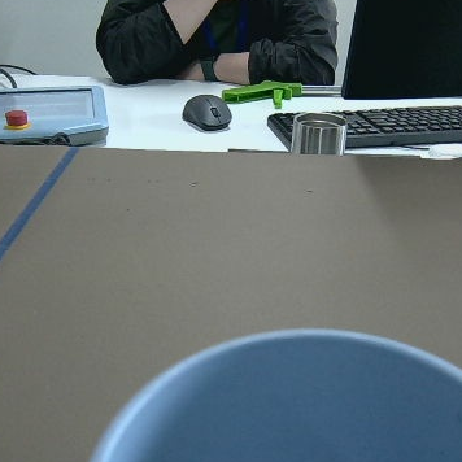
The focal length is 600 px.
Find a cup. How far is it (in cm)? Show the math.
Location: (319, 134)
Endpoints: (292, 133), (345, 133)
Size in the image = 345 − 292 = 53 px
Actual size ≈ 5.6 cm
Depth = focal length × actual size / size in the image = 600 × 5.6 / 53 = 63.4 cm
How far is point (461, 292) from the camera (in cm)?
39.1
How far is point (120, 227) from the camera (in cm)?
45.1
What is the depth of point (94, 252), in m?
0.419
